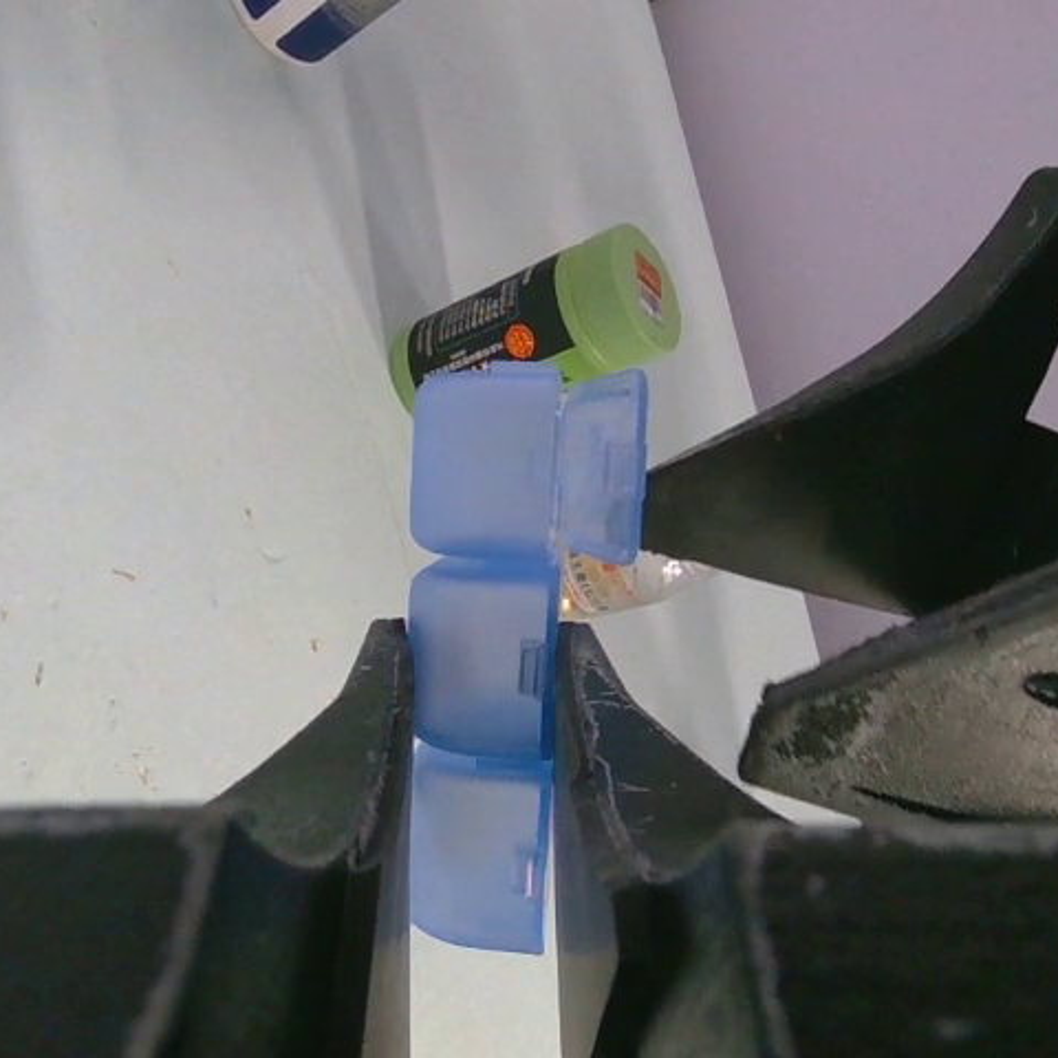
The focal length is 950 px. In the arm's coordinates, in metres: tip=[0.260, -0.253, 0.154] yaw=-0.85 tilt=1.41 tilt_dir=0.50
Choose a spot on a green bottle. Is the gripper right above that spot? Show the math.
Green bottle: pixel (576, 314)
Going straight down, the gripper lands at: (25, 764)
Error right in the image ≈ 0.118 m
Error up in the image ≈ 0.164 m
Image right, in the arm's axes = (cos(yaw), sin(yaw)) = (cos(-0.85), sin(-0.85)) = (0.660, -0.751)
Image up, in the arm's axes = (-sin(yaw), cos(yaw)) = (0.751, 0.660)
Move = error right × image right + error up × image up = 0.118 × (0.660, -0.751) + 0.164 × (0.751, 0.660) = (0.201, 0.020) m
New position = tip + move = (0.260, -0.253) + (0.201, 0.020) = (0.461, -0.233) m
Distance to move = √(0.201² + 0.020²) = 0.202 m
Lined up (within 0.02 m)? 0.202 ≥ 0.02, so no
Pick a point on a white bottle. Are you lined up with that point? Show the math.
White bottle: pixel (602, 585)
Going straight down, the gripper lands at: (25, 764)
Error right in the image ≈ 0.199 m
Error up in the image ≈ 0.097 m
Image right, in the arm's axes = (cos(yaw), sin(yaw)) = (cos(-0.85), sin(-0.85)) = (0.660, -0.751)
Image up, in the arm's axes = (-sin(yaw), cos(yaw)) = (0.751, 0.660)
Move = error right × image right + error up × image up = 0.199 × (0.660, -0.751) + 0.097 × (0.751, 0.660) = (0.204, -0.085) m
New position = tip + move = (0.260, -0.253) + (0.204, -0.085) = (0.464, -0.338) m
Distance to move = √(0.204² + (-0.085)²) = 0.221 m
Lined up (within 0.02 m)? 0.221 ≥ 0.02, so no
